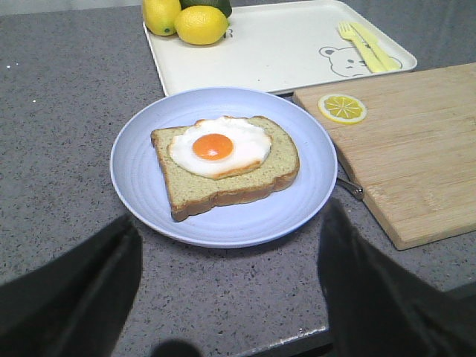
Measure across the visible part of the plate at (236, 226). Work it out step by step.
Physical span ≈ 21.5 cm
Opposite edges: (110, 167), (336, 167)
Apparent span = 336 - 110 = 226 px
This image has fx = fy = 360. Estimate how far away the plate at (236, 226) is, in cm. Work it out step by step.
Distance from the camera = focal length * physical span / apparent span = 360 * 21.5 / 226 = 34.2 cm
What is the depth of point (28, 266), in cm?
29.8
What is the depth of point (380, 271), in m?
0.08
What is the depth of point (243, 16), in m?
0.67
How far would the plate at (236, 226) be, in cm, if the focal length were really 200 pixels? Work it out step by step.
Distance from the camera = focal length * physical span / apparent span = 200 * 21.5 / 226 = 19.0 cm
